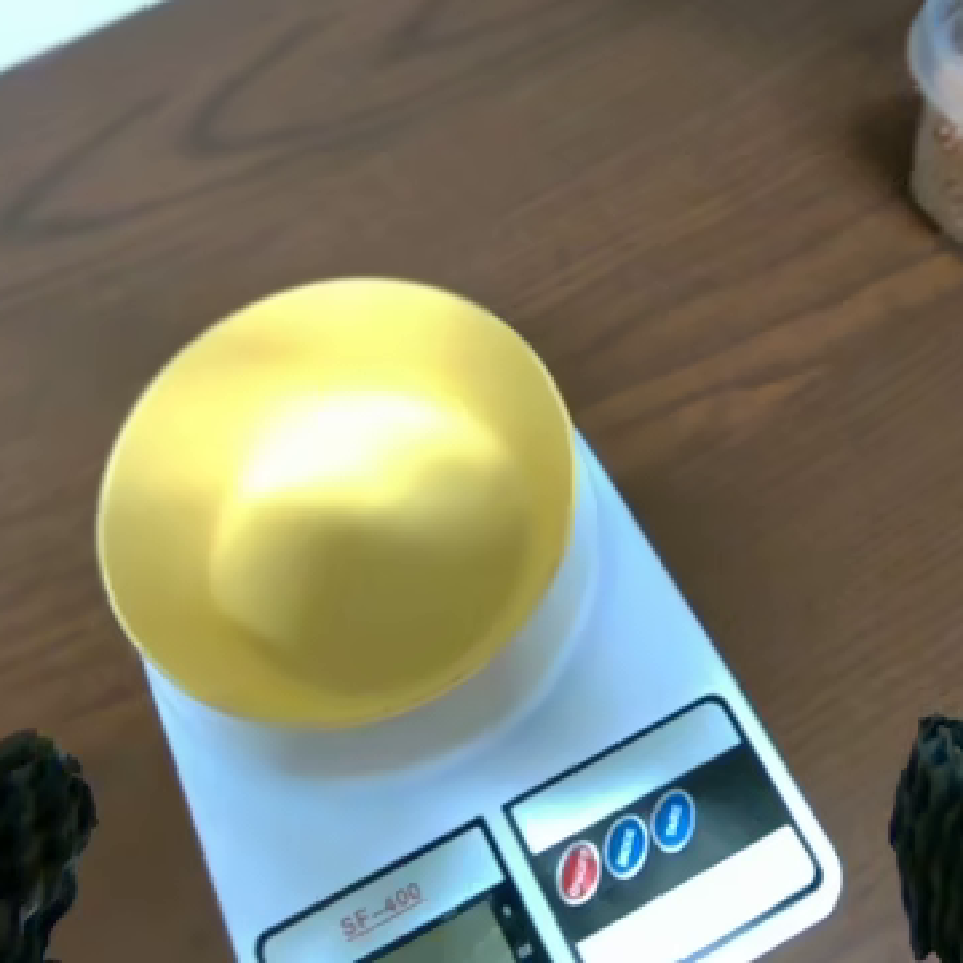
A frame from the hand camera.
Q1. In the wrist cam view, is the scale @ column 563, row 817 up or down from where the gripper points, and by how much?
A1. Down by 0.110 m.

Q2. How much distance separates the camera from the yellow scoop?
A2. Approximately 0.253 m.

Q3. Determine the left-right offset of the scale from the fingertips.
A3. Right by 0.019 m.

Q4. Which direction and how far sideways to align the fingertips with the yellow scoop?
A4. Left by 0.045 m.

Q5. How far in front of the tool tip does the scale sit along the tool axis, ignoring sideways offset?
A5. Approximately 0.098 m.

